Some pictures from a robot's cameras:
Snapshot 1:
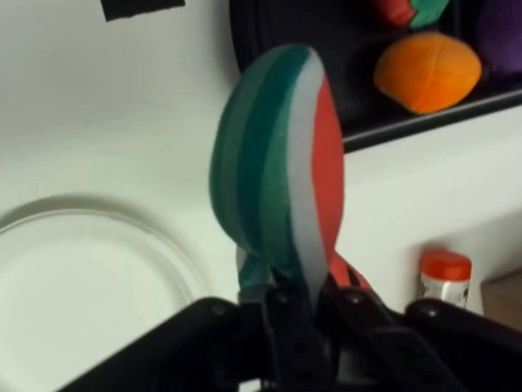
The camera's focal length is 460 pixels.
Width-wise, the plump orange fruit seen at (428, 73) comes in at 56 mm.
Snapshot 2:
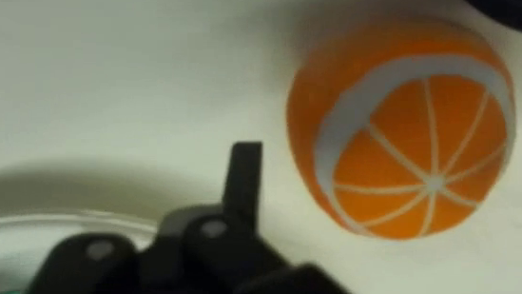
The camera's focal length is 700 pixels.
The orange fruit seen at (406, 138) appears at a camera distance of 158 mm.
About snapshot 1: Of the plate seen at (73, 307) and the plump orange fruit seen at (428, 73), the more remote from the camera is the plate.
